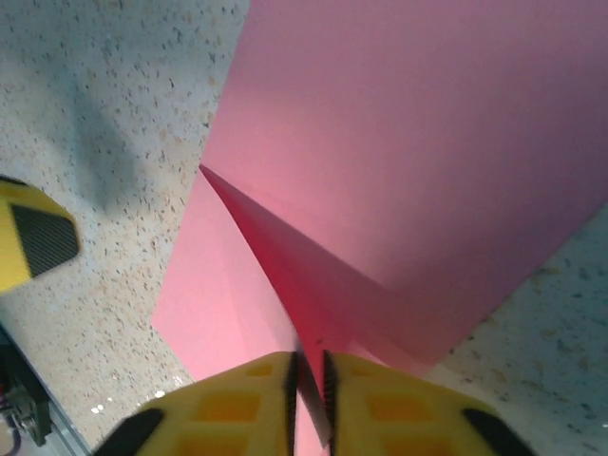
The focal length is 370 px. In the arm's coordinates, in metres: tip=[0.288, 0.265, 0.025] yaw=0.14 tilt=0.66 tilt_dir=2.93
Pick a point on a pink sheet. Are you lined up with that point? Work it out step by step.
Pink sheet: pixel (406, 152)
Where the gripper would land if lowered straight down: (343, 342)
Gap right in the picture ~ 0.014 m
Gap up in the picture ~ 0.052 m
Picture right, in the arm's axes = (cos(yaw), sin(yaw)) = (cos(0.14), sin(0.14)) = (0.990, 0.140)
Picture up, in the arm's axes = (-sin(yaw), cos(yaw)) = (-0.140, 0.990)
Move = gap right * picture right + gap up * picture up = 0.014 * (0.990, 0.140) + 0.052 * (-0.140, 0.990) = (0.007, 0.053) m
Target = tip + move = (0.288, 0.265) + (0.007, 0.053) = (0.295, 0.318) m
Distance to move = sqrt(0.007**2 + 0.053**2) = 0.053 m
Lined up (within 0.02 m)? 0.053 >= 0.02, so no
